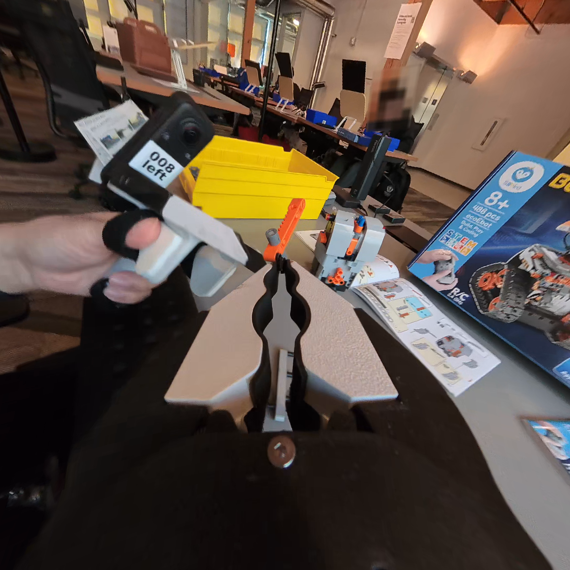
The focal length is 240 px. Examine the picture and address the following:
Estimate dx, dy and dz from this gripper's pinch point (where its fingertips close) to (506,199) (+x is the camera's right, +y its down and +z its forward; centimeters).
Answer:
(32.8, -11.3, 19.8)

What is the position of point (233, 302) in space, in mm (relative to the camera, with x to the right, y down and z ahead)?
(-22, 8, 100)

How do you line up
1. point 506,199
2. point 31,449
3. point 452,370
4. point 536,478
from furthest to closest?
1. point 506,199
2. point 452,370
3. point 536,478
4. point 31,449

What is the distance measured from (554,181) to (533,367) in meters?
0.256

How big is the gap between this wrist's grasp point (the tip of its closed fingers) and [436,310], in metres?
0.343

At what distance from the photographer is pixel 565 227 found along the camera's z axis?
308mm

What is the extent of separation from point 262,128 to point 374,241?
3.233 meters

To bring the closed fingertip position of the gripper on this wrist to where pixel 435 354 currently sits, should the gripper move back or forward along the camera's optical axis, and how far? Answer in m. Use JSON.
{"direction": "forward", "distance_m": 0.157}

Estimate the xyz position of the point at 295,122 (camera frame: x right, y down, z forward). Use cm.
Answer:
(12.4, -190.9, 280.8)

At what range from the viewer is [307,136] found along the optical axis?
3.032 metres

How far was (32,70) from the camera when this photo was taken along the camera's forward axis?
13.421ft

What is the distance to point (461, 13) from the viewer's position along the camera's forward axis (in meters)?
4.656

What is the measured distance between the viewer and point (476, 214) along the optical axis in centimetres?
37.3

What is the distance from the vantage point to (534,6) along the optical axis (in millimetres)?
4633

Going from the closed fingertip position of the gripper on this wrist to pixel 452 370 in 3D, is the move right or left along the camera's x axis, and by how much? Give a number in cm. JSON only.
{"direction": "right", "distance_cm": 20.7}

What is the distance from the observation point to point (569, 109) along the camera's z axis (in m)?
4.629

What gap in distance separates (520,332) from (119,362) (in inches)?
18.47

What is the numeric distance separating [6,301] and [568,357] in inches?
28.63

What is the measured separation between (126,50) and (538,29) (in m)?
7.557

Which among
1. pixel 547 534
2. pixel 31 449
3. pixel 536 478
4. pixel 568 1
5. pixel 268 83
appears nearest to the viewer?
pixel 31 449

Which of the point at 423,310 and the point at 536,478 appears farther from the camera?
the point at 423,310

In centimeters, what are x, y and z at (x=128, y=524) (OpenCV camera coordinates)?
(-2.7, 4.1, 4.1)

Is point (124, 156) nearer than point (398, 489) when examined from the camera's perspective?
No

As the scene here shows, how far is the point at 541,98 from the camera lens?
485.4cm

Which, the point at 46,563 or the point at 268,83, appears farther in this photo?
the point at 268,83

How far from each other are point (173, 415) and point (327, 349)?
0.047 m

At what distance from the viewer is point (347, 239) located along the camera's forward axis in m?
0.291
